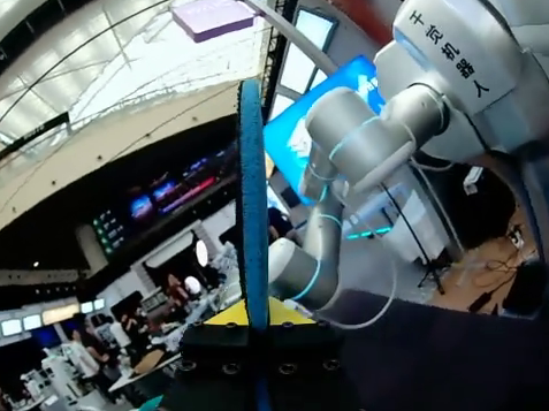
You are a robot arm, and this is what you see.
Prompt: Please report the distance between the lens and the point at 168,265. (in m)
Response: about 5.451 m

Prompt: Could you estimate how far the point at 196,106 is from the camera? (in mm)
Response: about 5324 mm

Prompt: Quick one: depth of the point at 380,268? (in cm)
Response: about 270.9 cm

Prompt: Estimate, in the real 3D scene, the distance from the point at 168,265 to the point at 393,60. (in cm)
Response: about 604.1 cm

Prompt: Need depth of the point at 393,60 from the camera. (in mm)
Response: about 452 mm

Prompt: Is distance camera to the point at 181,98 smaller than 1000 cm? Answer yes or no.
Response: yes

